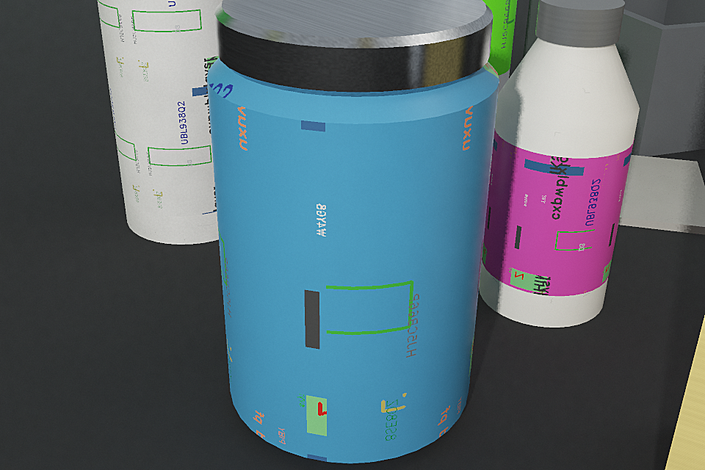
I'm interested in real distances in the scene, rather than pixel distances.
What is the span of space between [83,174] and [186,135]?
0.12 meters

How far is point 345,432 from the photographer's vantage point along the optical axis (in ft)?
0.83

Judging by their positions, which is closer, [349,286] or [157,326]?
[349,286]

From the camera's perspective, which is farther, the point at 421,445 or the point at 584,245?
the point at 584,245

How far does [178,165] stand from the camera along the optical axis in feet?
1.22

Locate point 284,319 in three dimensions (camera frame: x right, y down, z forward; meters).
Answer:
(-0.019, 0.024, 0.239)

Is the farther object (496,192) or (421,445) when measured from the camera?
(496,192)

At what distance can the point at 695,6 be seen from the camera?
582 mm

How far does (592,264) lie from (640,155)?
7.46 inches

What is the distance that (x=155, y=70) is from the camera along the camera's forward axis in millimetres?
352

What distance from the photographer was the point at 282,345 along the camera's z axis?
0.24 metres

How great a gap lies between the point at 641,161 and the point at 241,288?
0.31 meters

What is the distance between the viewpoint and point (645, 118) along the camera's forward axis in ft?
1.57

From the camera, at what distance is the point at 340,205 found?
0.711 feet

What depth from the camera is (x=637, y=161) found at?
1.556 feet

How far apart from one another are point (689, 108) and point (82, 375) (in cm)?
36.6

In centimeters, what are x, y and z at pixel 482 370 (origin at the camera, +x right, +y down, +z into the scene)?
(4.8, 5.1, 31.1)
